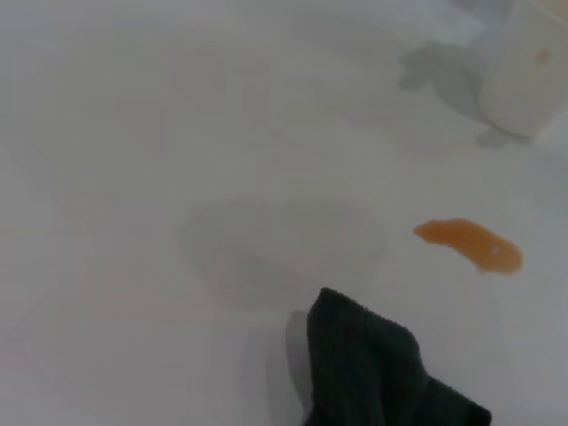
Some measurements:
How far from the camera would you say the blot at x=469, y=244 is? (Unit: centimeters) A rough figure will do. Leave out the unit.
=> 29
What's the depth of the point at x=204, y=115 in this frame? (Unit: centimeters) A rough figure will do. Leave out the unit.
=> 32
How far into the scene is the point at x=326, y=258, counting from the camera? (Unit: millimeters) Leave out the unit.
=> 267
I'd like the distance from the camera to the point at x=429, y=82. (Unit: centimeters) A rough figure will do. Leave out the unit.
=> 38
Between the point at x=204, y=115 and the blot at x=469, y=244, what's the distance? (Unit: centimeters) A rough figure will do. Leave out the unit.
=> 17
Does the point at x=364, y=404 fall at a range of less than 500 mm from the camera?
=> Yes
